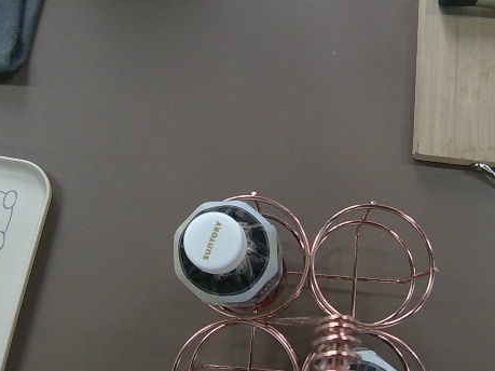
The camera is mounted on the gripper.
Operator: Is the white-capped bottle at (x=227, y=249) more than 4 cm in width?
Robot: Yes
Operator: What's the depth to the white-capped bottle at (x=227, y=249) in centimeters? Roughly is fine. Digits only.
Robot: 30
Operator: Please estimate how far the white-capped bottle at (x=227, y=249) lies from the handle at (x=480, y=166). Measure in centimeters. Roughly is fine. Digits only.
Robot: 32
